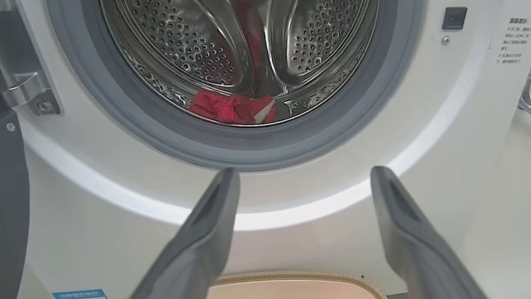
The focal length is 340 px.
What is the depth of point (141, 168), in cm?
34.2
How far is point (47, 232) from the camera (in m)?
0.342
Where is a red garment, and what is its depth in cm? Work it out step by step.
Pixel: (235, 108)
Opposite edges: (191, 104), (275, 112)
Span in pixels = sqrt((275 - 191)^2 + (112 - 104)^2) = 84 px
Physical span ≈ 10.3 cm
Depth = focal length * physical span / span in pixels = 340 * 10.3 / 84 = 41.7 cm
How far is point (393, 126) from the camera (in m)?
0.354
